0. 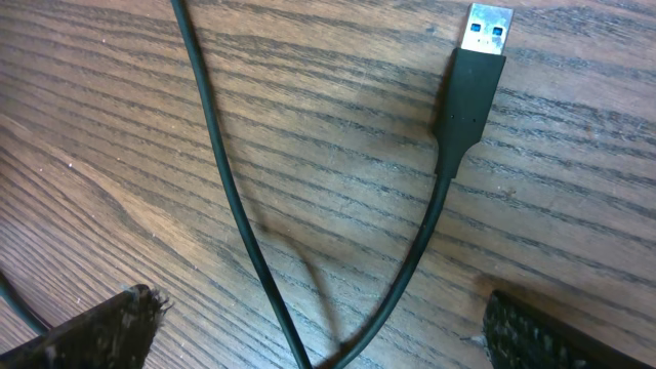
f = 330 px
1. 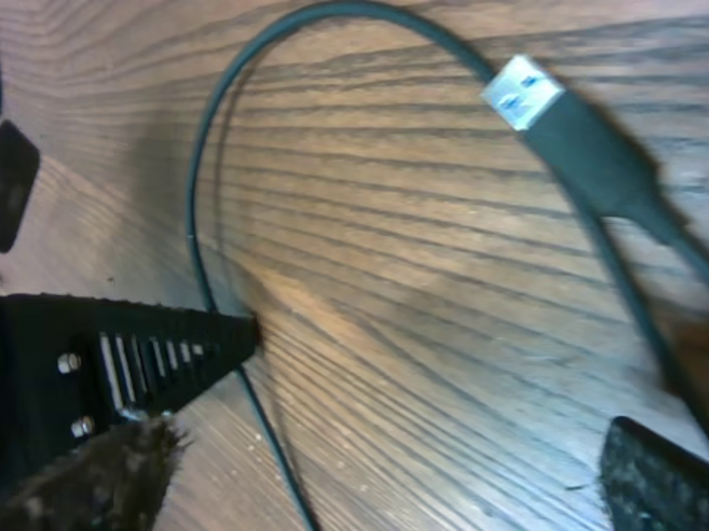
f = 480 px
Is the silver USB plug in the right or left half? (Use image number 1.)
right
